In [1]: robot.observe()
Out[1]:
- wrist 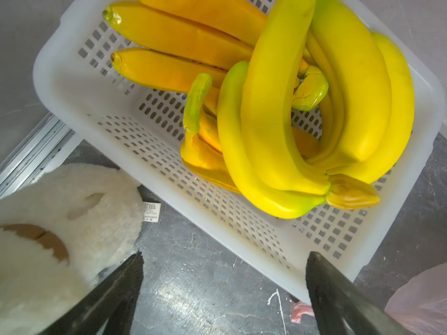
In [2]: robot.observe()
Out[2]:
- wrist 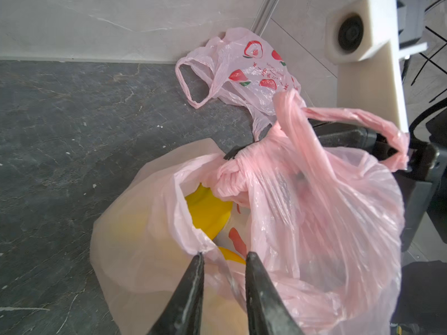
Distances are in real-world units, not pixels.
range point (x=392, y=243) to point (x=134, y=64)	57 cm
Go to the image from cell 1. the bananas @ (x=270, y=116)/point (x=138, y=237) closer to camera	the bananas @ (x=270, y=116)
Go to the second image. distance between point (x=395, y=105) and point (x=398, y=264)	9 cm
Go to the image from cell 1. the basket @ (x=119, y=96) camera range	22 cm
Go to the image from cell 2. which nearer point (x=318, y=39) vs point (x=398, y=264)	point (x=398, y=264)
